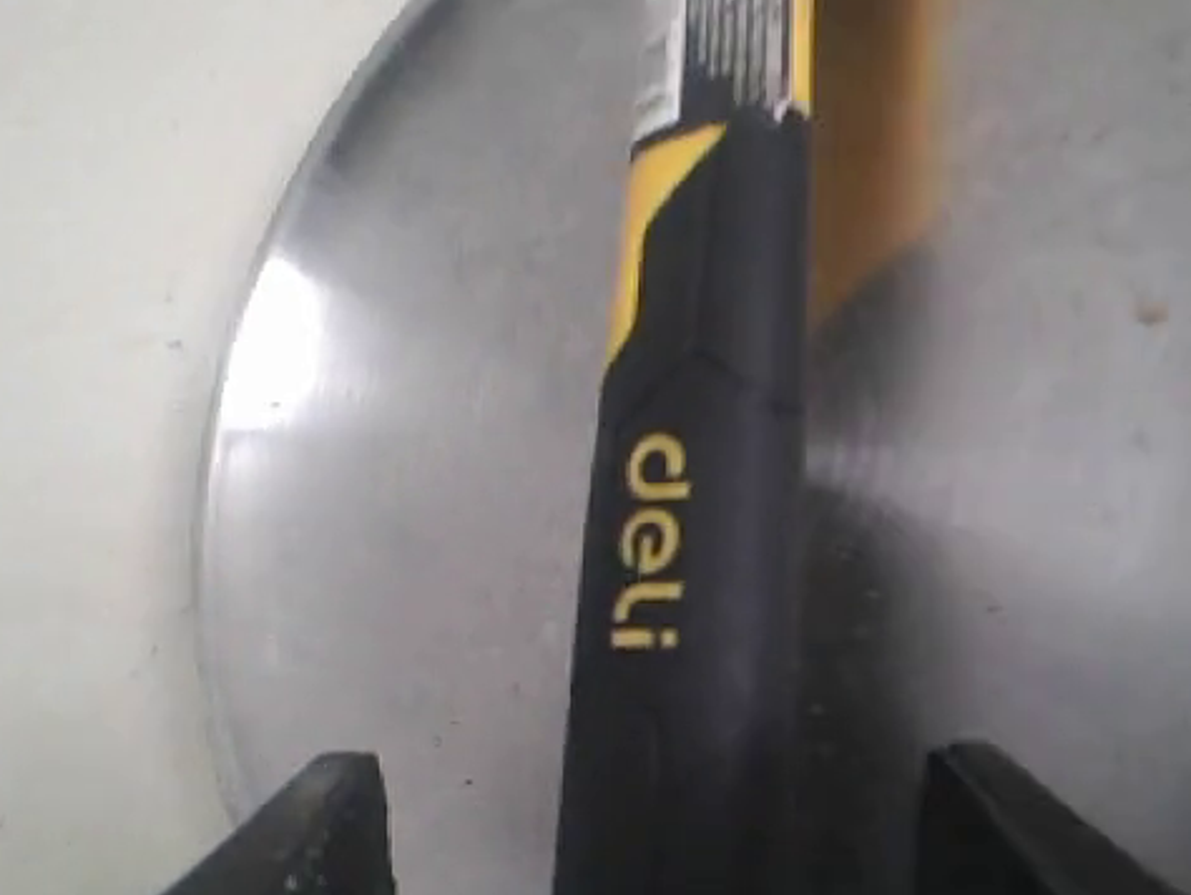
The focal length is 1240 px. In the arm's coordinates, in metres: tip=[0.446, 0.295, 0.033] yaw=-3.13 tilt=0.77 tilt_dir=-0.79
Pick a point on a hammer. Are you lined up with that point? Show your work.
Hammer: pixel (687, 697)
Where the gripper would land, going straight down: (657, 845)
Gap right in the image ≈ 0.007 m
Gap up in the image ≈ 0.015 m
Image right, in the arm's axes = (cos(yaw), sin(yaw)) = (cos(-3.13), sin(-3.13)) = (-1.000, -0.012)
Image up, in the arm's axes = (-sin(yaw), cos(yaw)) = (0.012, -1.000)
Move = gap right * image right + gap up * image up = 0.007 * (-1.000, -0.012) + 0.015 * (0.012, -1.000) = (-0.007, -0.015) m
New position = tip + move = (0.446, 0.295) + (-0.007, -0.015) = (0.439, 0.280) m
Length of the move = sqrt((-0.007)^2 + (-0.015)^2) = 0.017 m
Lined up (within 0.02 m)? 0.017 < 0.02, so yes
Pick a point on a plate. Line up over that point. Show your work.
Plate: pixel (1046, 446)
Where the gripper would land, going straight down: (657, 845)
Gap right in the image ≈ 0.021 m
Gap up in the image ≈ 0.050 m
Image right, in the arm's axes = (cos(yaw), sin(yaw)) = (cos(-3.13), sin(-3.13)) = (-1.000, -0.012)
Image up, in the arm's axes = (-sin(yaw), cos(yaw)) = (0.012, -1.000)
Move = gap right * image right + gap up * image up = 0.021 * (-1.000, -0.012) + 0.050 * (0.012, -1.000) = (-0.020, -0.050) m
New position = tip + move = (0.446, 0.295) + (-0.020, -0.050) = (0.426, 0.245) m
Length of the move = sqrt((-0.020)^2 + (-0.050)^2) = 0.054 m
Lined up before the move (within 0.02 m)? 0.054 >= 0.02, so no
